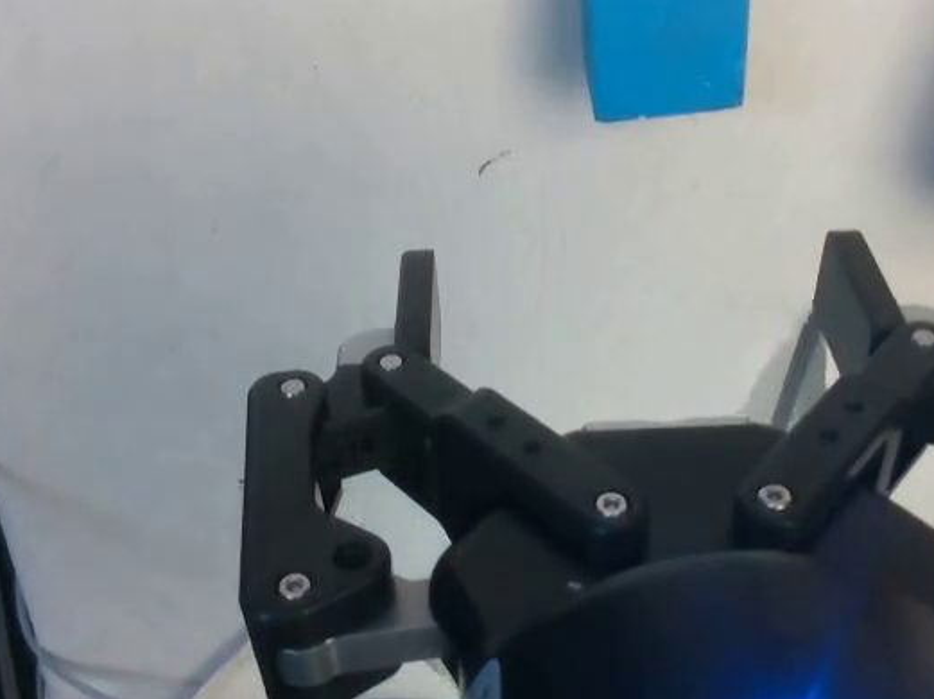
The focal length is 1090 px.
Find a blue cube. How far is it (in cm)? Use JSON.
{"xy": [667, 31], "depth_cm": 34.7}
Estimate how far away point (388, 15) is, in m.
0.395
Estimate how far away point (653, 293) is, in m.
0.473
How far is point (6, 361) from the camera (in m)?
0.495
